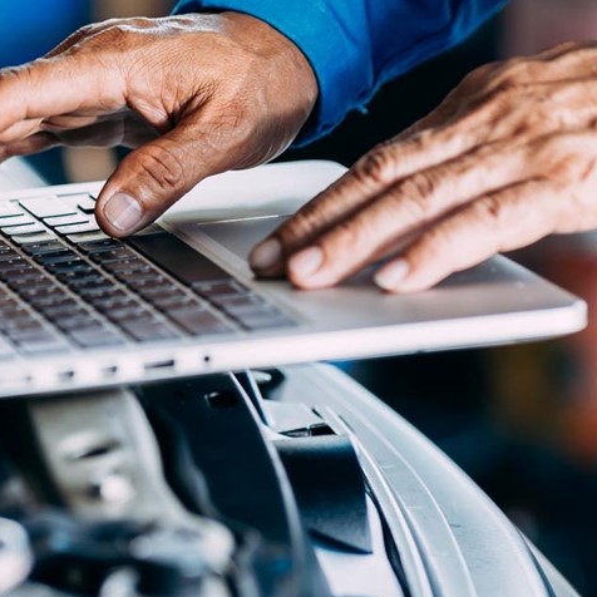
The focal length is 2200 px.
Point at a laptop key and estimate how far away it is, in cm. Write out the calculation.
Position in the image: (201, 321)
Opposite edges: (167, 314), (236, 329)
Apparent size = √((236 - 167)² + (329 - 314)²) = 71 px
Real size ≈ 2.4 cm
Distance from the camera = focal length · real size / apparent size = 2200 · 2.4 / 71 = 74.4 cm
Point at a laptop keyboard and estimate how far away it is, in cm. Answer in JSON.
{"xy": [65, 281], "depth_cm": 80.8}
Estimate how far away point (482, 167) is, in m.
0.84
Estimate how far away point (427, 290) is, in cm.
79.6
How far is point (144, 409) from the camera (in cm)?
76.7
